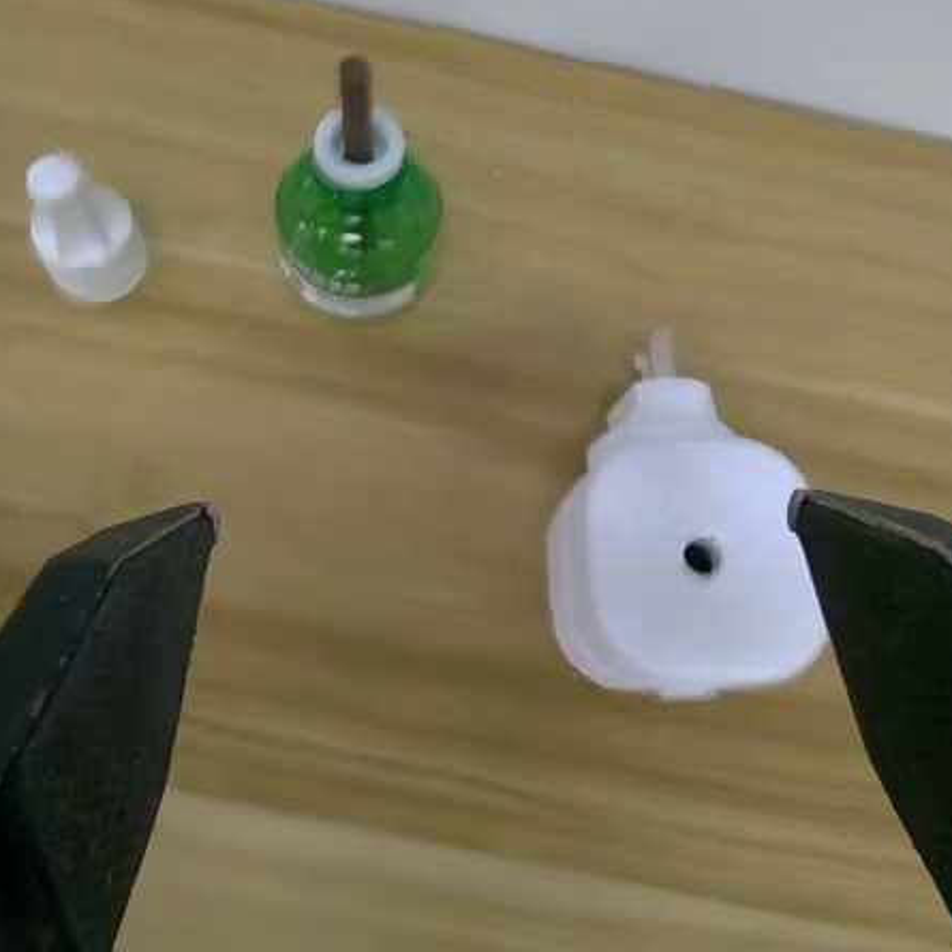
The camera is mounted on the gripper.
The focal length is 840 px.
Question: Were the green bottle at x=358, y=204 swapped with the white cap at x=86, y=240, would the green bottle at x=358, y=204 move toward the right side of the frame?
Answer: No.

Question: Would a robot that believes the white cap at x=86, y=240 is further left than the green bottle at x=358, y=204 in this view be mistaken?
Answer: No.

